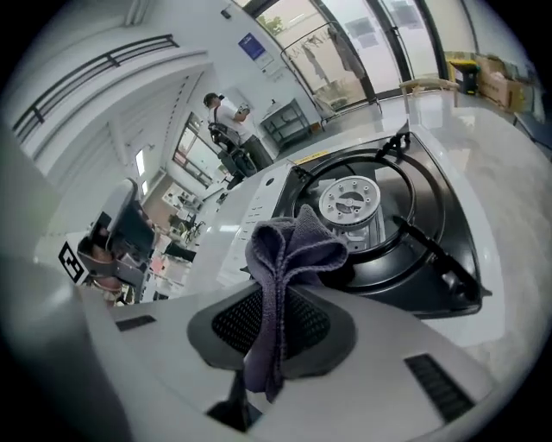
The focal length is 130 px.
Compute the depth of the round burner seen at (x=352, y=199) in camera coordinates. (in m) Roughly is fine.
0.13 meters
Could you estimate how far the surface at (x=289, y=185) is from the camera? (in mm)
216 millimeters
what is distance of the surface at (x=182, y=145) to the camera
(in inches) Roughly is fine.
143 inches
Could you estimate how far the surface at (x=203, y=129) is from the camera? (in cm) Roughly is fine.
235 centimeters
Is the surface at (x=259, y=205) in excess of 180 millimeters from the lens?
yes
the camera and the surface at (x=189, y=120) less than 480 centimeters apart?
yes
